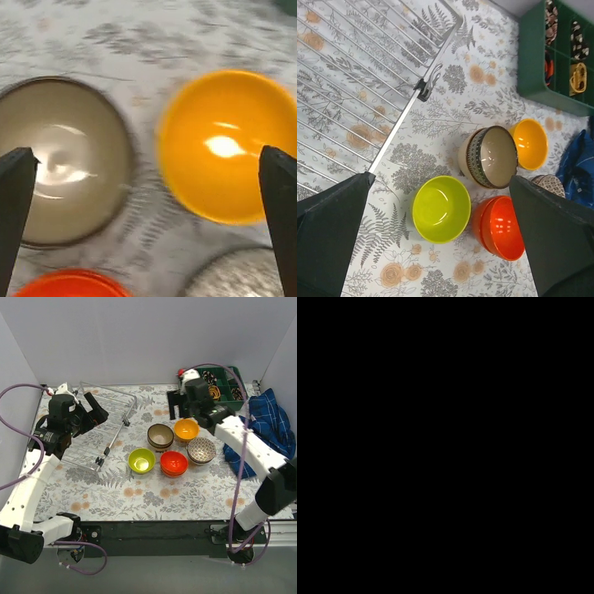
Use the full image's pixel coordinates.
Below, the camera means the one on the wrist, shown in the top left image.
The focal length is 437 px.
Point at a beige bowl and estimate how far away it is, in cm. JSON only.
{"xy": [52, 161], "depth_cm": 30.6}
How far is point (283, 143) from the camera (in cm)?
33.1
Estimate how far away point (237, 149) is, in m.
0.347
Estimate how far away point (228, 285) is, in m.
0.326
